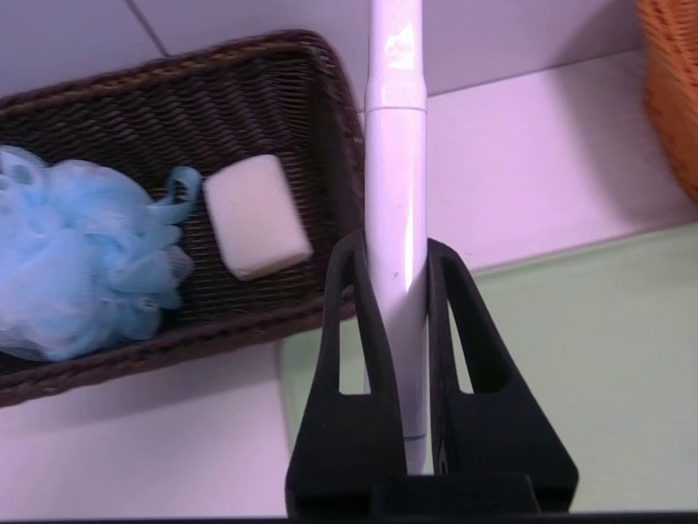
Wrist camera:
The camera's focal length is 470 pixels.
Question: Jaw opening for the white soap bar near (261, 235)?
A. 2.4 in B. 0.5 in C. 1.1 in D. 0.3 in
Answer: A

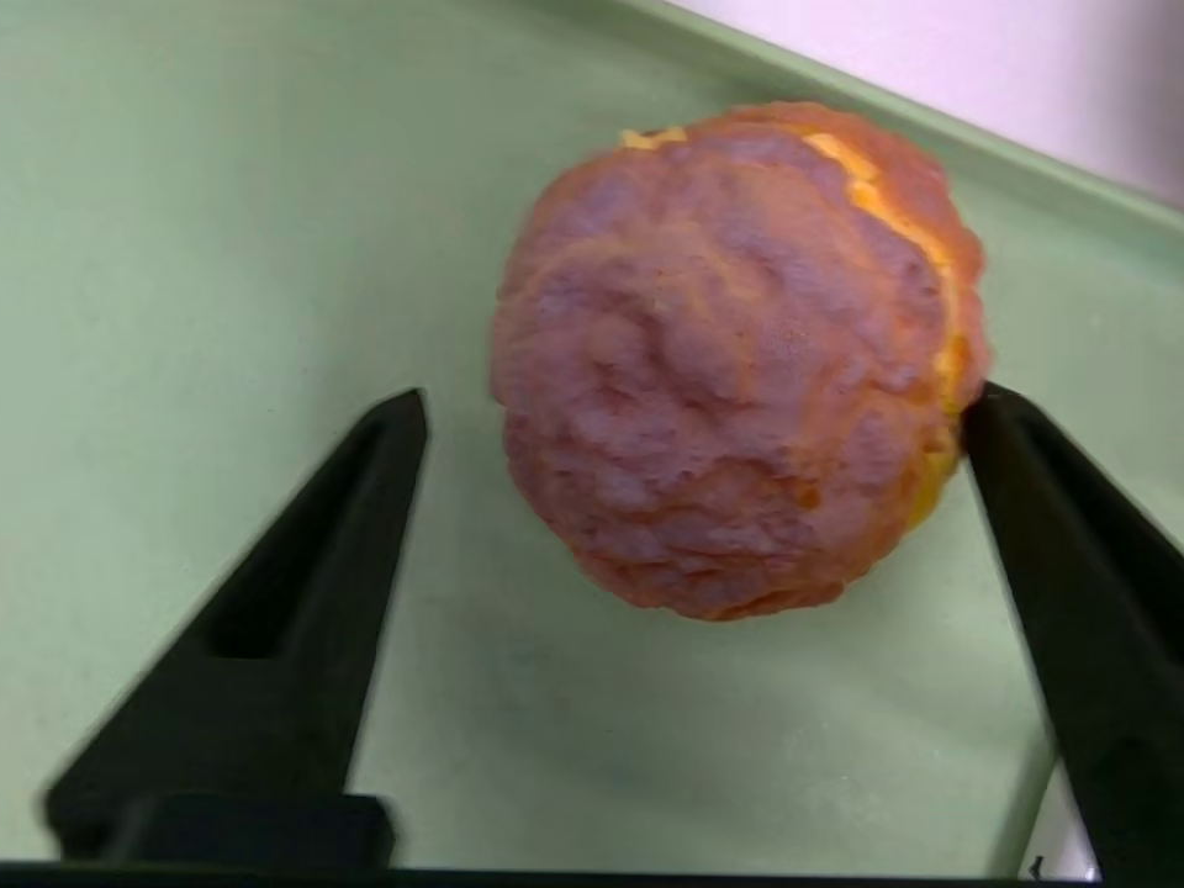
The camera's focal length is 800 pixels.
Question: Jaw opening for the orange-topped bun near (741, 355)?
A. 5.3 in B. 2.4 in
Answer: B

